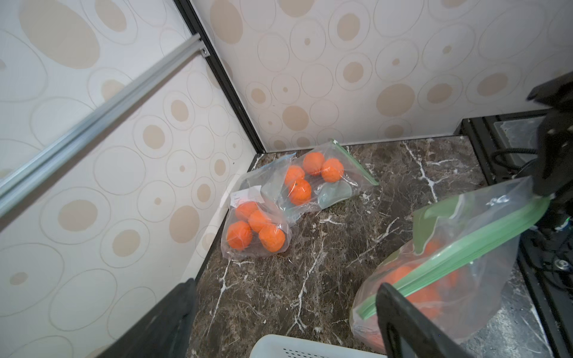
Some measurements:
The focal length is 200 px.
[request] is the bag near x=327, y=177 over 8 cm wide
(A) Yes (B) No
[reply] (A)
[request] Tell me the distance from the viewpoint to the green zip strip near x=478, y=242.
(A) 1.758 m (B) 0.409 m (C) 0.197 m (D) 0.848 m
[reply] (C)
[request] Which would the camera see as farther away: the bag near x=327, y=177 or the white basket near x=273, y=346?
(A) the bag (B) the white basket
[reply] (A)
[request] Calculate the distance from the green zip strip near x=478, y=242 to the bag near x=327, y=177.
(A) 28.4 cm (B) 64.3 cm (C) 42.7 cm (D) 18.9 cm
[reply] (C)
